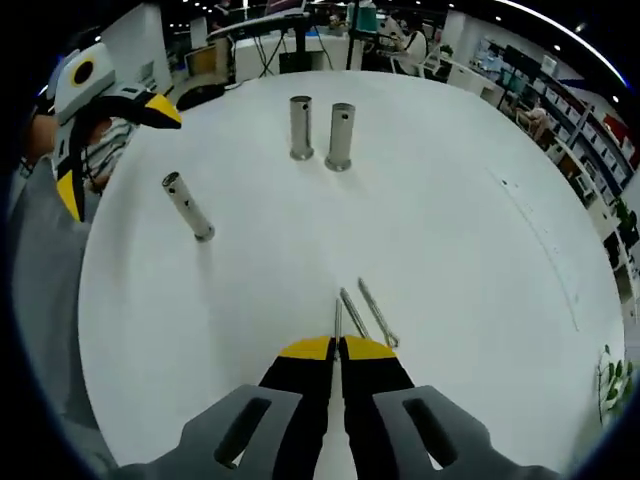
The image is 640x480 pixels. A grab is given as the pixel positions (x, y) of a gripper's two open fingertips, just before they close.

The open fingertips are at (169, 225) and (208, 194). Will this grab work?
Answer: Yes

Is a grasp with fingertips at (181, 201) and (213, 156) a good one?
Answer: No

